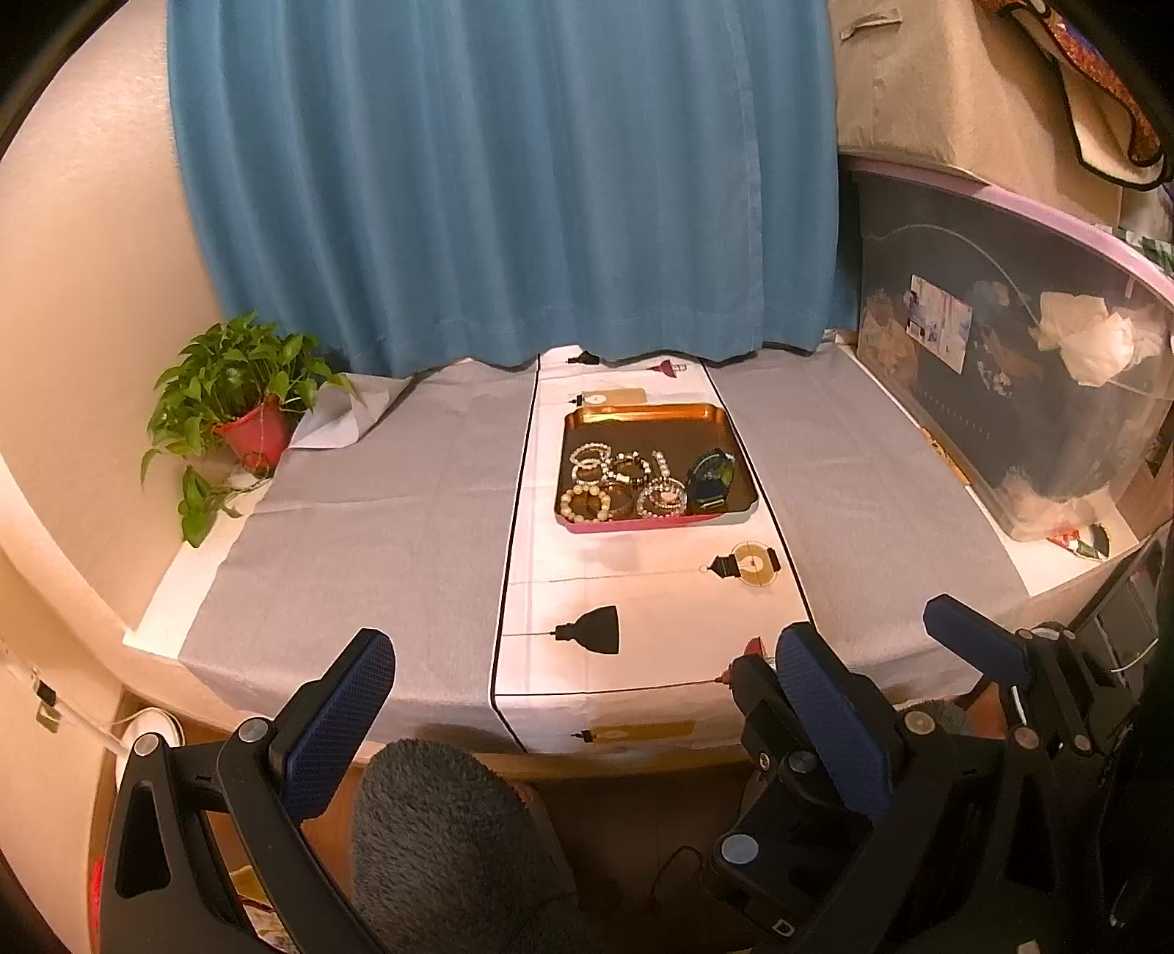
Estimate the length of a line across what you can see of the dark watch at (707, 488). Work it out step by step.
True size ~ 8.2 cm
Edge pixels: (701, 514), (717, 448)
Size in the image = sqrt((717 - 701)**2 + (514 - 448)**2) = 68 px
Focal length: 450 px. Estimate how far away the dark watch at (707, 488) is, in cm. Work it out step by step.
Distance = focal length * true size / size in the image = 450 * 8.2 / 68 = 54.3 cm
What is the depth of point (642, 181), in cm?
60.3
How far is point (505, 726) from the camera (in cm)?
41.7
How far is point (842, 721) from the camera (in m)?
0.070
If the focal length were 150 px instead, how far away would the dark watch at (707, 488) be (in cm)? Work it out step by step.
Distance = focal length * true size / size in the image = 150 * 8.2 / 68 = 18.1 cm
